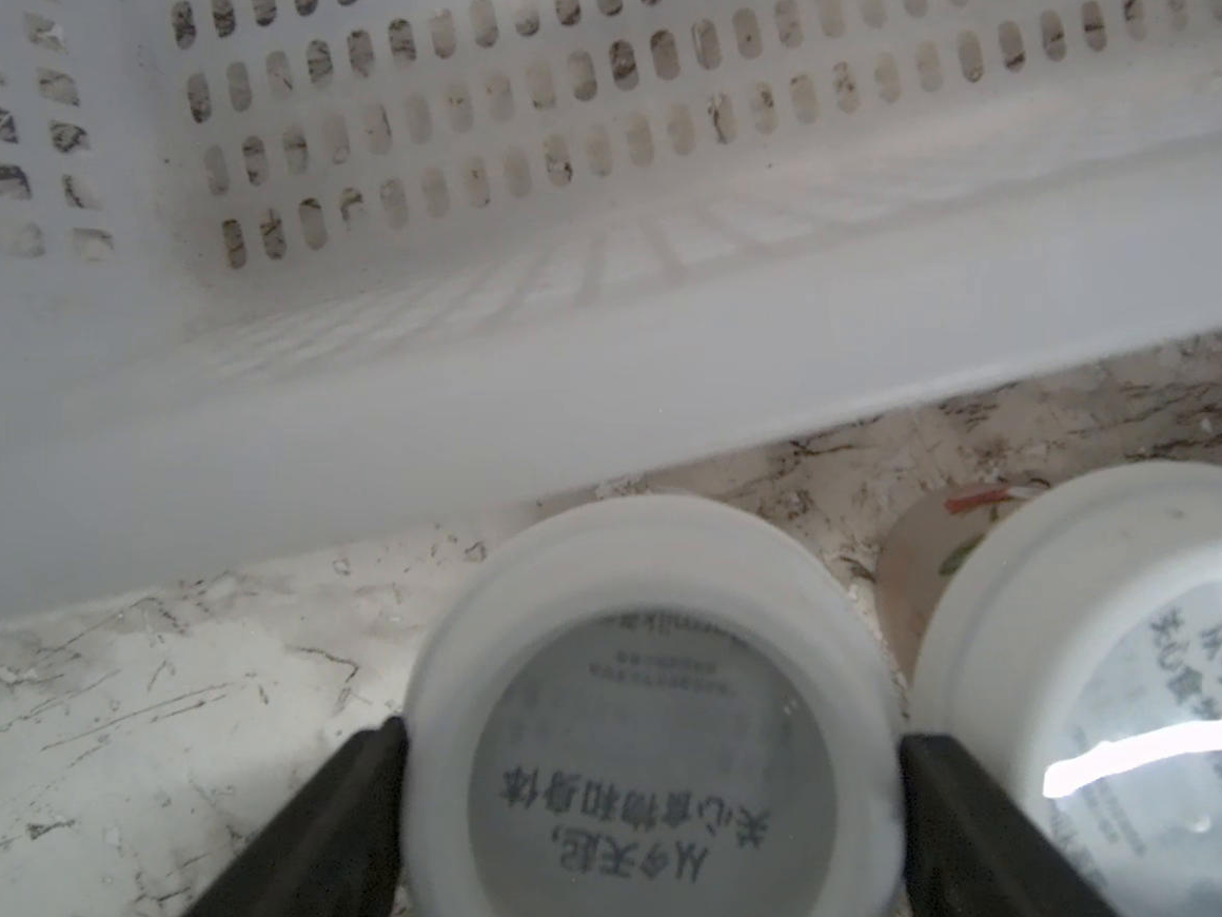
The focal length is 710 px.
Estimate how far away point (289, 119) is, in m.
0.159
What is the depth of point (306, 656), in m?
0.166
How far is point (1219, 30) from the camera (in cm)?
16.1
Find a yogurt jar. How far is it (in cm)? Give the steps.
Pixel: (655, 827)
Opposite edges: (410, 739), (899, 739)
Size in the image = 899 − 410 = 489 px
Physical size ≈ 6.0 cm
Depth = focal length × physical size ÷ size in the image = 710 × 6.0 ÷ 489 = 8.7 cm
